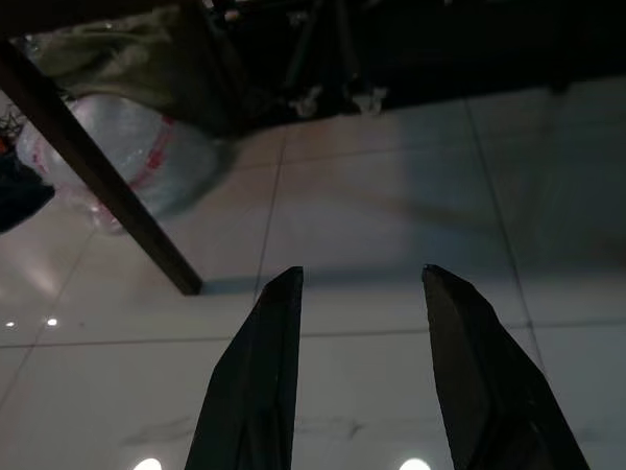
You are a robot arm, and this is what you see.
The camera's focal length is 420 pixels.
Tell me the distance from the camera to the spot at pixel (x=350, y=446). Approximately 676 millimetres.
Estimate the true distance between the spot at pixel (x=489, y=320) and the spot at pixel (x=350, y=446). Approximately 670 millimetres.
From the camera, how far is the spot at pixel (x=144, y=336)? Approximately 919 millimetres.
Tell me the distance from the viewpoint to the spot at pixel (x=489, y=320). Approximately 86 millimetres.
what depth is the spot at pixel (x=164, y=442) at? Approximately 770 millimetres.
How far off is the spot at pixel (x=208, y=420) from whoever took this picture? Approximately 69 millimetres.
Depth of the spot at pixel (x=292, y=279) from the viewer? Approximately 95 millimetres.
